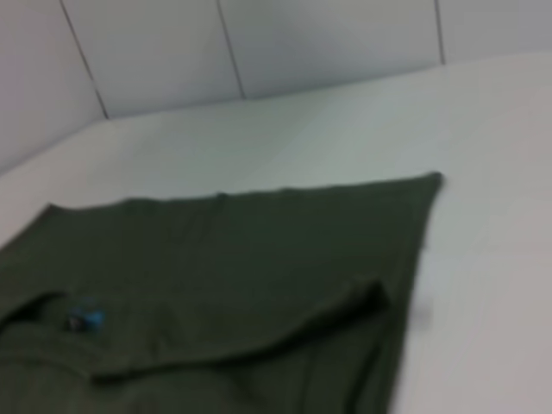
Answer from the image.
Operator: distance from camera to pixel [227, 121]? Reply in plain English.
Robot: Around 37.4 in.
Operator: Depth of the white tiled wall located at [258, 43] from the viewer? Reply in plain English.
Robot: Roughly 38.9 in.
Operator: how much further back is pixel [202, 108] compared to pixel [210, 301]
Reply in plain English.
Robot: About 26.1 in.
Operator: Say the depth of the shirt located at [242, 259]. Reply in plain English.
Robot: It's 18.8 in away.
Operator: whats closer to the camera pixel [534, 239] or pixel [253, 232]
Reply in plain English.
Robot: Closer: pixel [534, 239]
